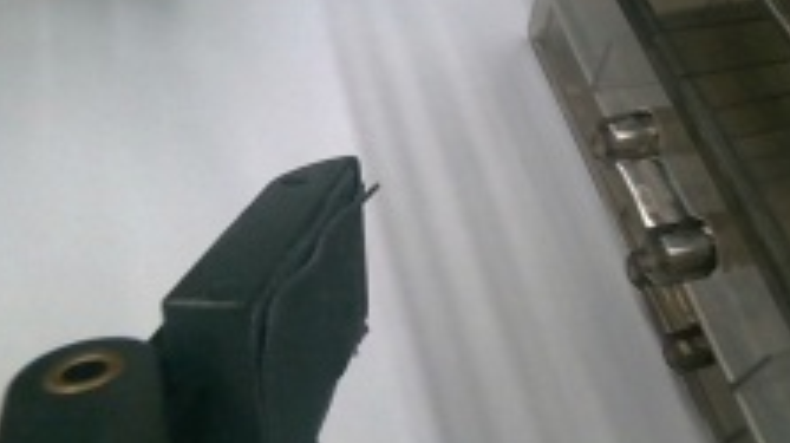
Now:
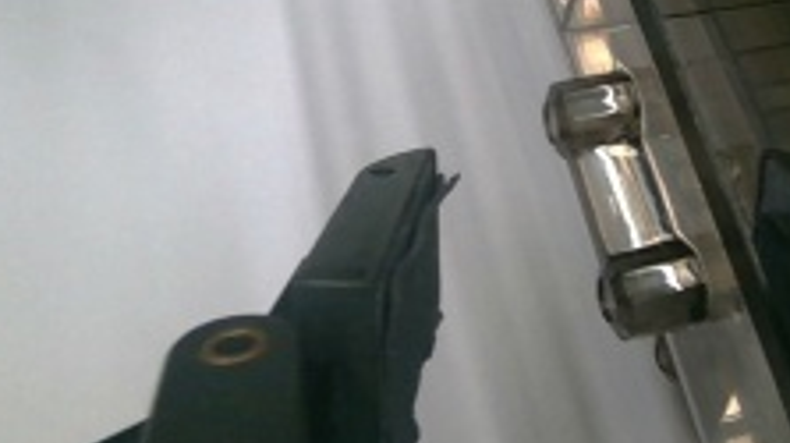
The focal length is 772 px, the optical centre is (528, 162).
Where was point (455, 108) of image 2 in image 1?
[483, 173]
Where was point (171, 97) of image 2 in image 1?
[253, 172]
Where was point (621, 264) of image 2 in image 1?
[642, 237]
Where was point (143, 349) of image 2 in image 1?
hidden
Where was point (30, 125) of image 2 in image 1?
[140, 198]
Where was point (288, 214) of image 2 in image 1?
hidden
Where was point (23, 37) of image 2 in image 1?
[130, 129]
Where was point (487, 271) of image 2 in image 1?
[519, 300]
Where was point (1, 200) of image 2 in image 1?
[121, 258]
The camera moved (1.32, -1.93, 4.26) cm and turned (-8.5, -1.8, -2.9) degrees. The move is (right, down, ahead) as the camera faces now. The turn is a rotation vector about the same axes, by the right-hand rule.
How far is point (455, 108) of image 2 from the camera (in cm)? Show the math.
Same point in image 1: (483, 173)
Lens distortion: small
Corrected for the turn = (483, 173) rotated by (8.5, 1.8, 2.9) degrees = (509, 56)
Parallax in x = 509 - 455 = 54 px
Pixels from centre = 509 - 528 = -19 px
Depth = (focal length * move right - pixels from centre * move ahead) / parallax = (772 * 1.32 - (-19) * 4.26) / 54 = (1019.04 - (-80.94)) / 54 = 1099.98 / 54 = 20.4 cm
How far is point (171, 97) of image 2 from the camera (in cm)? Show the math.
Same point in image 1: (253, 172)
Lens distortion: small
Corrected for the turn = (253, 172) rotated by (8.5, 1.8, 2.9) degrees = (280, 44)
Parallax in x = 280 - 171 = 109 px
Pixels from centre = 280 - 528 = -248 px
Depth = (focal length * move right - pixels from centre * move ahead) / parallax = (772 * 1.32 - (-248) * 4.26) / 109 = (1019.04 - (-1056.48)) / 109 = 2075.52 / 109 = 19.0 cm
